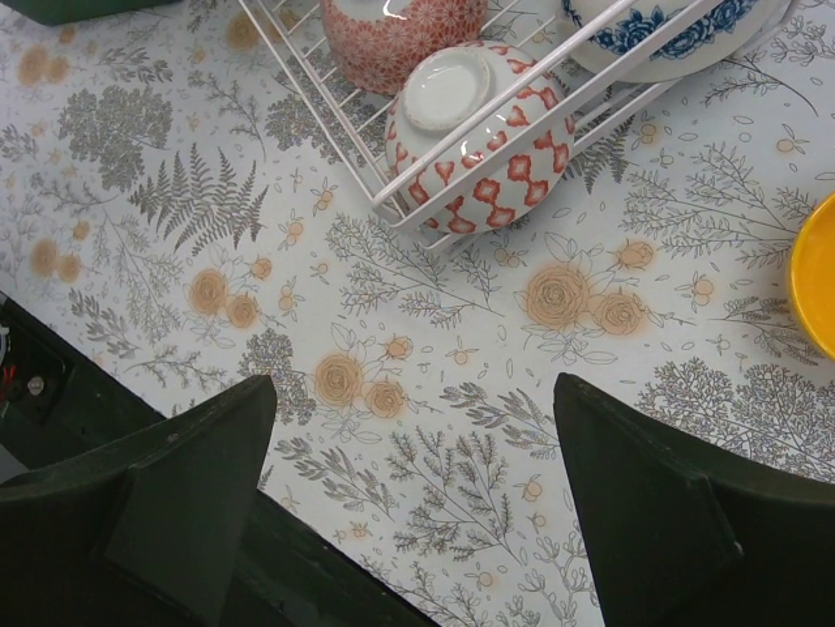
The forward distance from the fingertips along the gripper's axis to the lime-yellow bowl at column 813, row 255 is 123 mm.
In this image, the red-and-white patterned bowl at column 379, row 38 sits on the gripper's left.
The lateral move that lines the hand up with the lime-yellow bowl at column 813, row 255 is 215 mm to the right.
